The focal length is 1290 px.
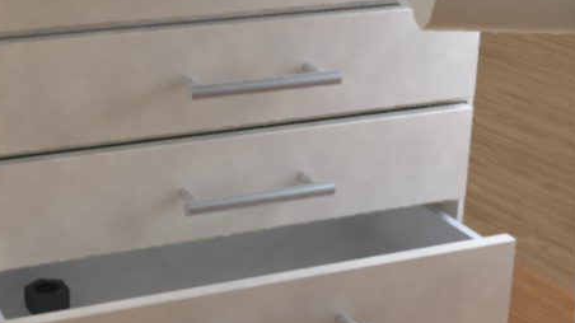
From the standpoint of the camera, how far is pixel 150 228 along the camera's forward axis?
36.99 inches

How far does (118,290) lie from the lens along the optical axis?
1.064 meters

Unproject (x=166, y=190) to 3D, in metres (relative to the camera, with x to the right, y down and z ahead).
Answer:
(-0.088, 0.021, 0.935)

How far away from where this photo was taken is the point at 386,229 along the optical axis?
45.94 inches

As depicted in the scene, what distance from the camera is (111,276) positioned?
108.9cm

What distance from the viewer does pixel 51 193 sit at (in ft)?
2.930

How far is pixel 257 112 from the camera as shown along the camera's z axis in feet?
3.115

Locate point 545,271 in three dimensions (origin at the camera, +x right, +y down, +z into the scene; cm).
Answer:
(51.9, 22.1, 266.5)

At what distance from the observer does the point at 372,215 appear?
1186 millimetres

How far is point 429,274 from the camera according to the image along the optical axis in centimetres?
98.5
